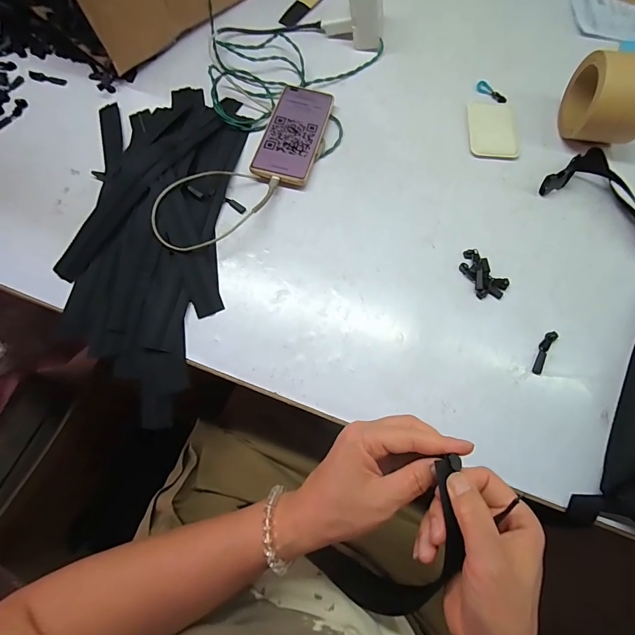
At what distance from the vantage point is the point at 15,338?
0.632 m

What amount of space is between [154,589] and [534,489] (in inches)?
13.07

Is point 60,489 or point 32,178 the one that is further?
point 60,489

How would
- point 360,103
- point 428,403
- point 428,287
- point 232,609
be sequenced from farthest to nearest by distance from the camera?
point 360,103 → point 428,287 → point 428,403 → point 232,609

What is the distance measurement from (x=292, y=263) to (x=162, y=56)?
430 millimetres

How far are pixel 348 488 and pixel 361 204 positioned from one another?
0.333m

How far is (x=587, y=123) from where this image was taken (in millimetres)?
417

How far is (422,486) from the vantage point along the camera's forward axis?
0.265 meters

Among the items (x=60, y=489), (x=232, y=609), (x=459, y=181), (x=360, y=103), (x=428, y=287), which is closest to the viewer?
(x=232, y=609)

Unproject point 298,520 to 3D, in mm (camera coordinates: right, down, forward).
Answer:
(-12, 149, 277)

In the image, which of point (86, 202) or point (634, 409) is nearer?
point (634, 409)

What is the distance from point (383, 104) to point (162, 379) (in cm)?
47.5

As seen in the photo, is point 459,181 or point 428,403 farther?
point 459,181

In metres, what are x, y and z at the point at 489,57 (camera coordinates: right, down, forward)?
(0.276, -0.416, 0.520)

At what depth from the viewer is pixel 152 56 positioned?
551 millimetres

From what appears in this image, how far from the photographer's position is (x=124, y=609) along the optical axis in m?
0.274

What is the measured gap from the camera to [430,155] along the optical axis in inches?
18.52

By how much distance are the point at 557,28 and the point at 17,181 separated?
849 millimetres

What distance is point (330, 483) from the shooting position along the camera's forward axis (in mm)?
275

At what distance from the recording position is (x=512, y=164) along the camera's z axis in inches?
18.24

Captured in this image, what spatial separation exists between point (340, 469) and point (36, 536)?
29.45 inches

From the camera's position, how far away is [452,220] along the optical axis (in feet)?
1.442

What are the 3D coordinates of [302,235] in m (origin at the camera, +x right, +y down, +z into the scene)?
(-0.017, -0.105, 0.446)
